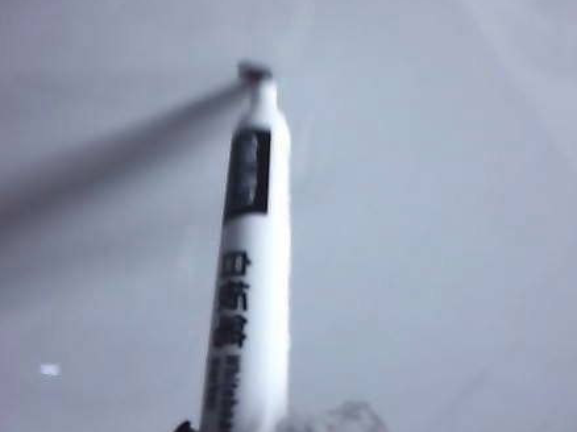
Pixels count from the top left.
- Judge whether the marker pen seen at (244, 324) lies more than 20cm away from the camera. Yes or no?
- No.
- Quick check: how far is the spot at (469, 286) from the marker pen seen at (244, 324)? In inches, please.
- 5.4in.
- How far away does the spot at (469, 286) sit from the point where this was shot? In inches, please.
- 8.5in.
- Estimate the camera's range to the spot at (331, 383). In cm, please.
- 25.3cm.
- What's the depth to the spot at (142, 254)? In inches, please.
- 8.3in.
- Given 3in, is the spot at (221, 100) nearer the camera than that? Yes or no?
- No.
